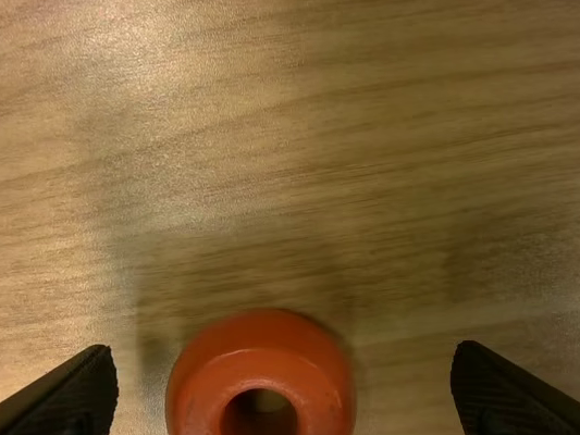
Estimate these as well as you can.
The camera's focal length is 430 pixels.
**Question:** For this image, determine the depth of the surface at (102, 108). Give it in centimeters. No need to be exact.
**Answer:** 10 centimeters

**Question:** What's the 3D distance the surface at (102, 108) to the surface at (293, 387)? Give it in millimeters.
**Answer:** 74 millimeters

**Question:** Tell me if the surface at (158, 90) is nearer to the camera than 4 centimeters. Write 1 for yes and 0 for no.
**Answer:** 0

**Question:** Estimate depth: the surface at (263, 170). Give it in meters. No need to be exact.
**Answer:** 0.10 meters

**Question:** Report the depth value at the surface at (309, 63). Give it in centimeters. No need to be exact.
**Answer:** 10 centimeters

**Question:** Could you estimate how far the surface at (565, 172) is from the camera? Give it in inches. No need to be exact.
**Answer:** 4 inches

